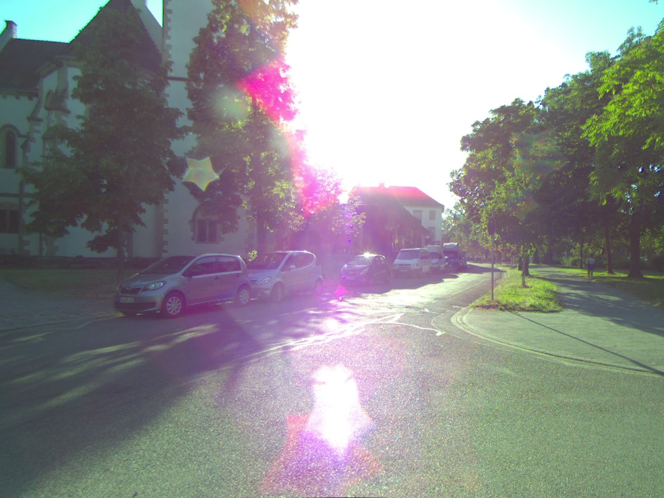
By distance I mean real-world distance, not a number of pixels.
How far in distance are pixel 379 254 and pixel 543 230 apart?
1748 cm

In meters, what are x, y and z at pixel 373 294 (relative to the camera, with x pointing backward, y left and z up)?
(-14.86, -1.53, -1.58)

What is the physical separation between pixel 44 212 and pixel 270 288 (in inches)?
287

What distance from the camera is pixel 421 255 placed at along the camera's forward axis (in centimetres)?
2821

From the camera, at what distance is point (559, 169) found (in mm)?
36182

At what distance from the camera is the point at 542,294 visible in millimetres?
14358

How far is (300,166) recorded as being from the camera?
1950 centimetres

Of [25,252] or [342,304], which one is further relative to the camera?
[25,252]

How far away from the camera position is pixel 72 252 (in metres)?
25.4

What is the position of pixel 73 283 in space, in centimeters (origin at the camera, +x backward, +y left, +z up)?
(-1498, 924, -118)

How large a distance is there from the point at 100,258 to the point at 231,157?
11.6 meters

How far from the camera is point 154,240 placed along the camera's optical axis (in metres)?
27.5

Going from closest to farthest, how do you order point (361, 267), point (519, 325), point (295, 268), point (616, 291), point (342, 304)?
point (519, 325), point (342, 304), point (295, 268), point (616, 291), point (361, 267)

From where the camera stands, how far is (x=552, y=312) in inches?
431

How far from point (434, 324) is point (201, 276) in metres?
5.80

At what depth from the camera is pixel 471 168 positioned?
32953mm

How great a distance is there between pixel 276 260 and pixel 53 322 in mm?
6036

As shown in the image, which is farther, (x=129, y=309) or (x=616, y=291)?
(x=616, y=291)

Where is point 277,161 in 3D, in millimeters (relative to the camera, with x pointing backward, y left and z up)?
(-18930, 2507, 3883)

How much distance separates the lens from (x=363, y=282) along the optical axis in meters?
20.5

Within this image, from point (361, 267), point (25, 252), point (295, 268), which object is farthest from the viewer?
point (25, 252)

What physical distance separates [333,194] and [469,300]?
1462cm

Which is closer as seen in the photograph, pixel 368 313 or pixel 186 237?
pixel 368 313
